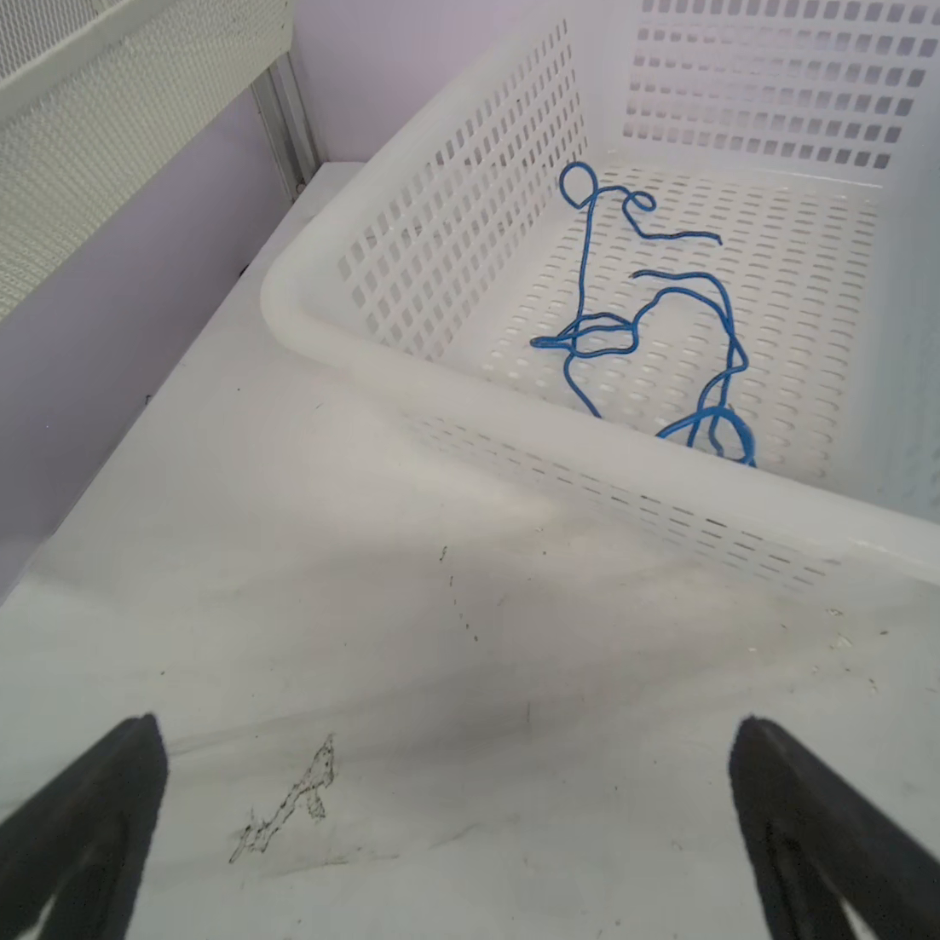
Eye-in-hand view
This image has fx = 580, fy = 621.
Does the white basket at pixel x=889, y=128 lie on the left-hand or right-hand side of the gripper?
right
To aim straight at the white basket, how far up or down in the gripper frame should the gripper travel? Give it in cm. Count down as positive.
-8.3
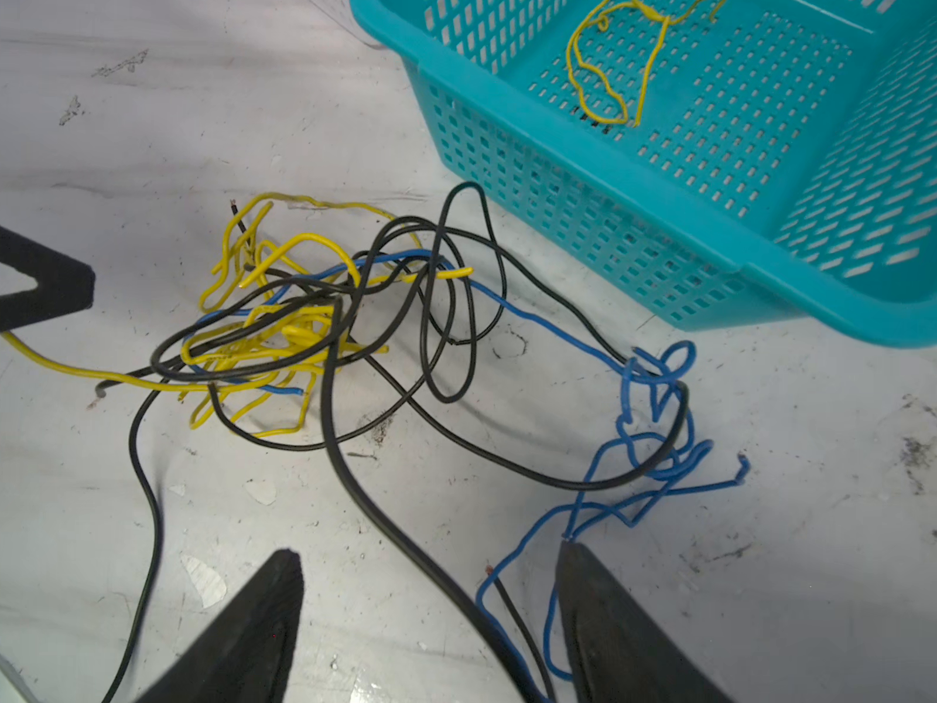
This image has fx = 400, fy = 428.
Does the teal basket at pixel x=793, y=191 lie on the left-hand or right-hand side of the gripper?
right
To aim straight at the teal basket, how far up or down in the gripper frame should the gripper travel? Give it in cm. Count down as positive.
-5.4
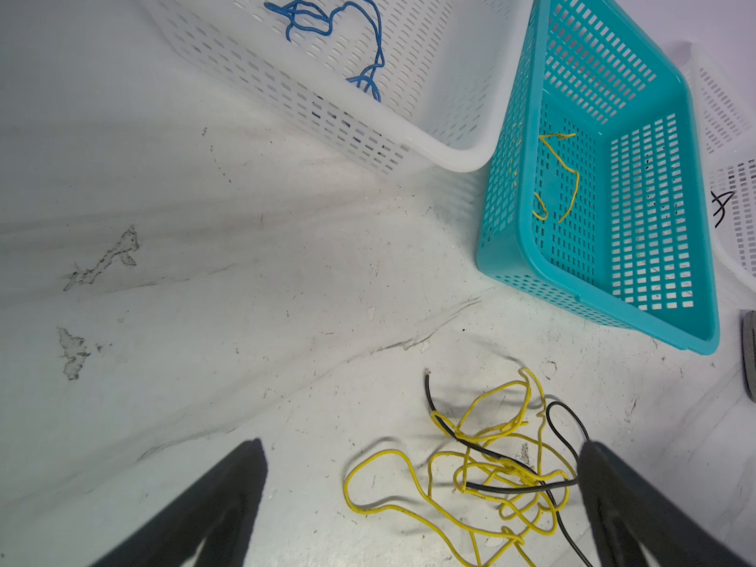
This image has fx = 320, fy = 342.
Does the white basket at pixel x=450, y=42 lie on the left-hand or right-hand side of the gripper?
right
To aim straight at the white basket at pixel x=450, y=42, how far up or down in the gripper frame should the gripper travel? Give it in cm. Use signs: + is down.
-14.9
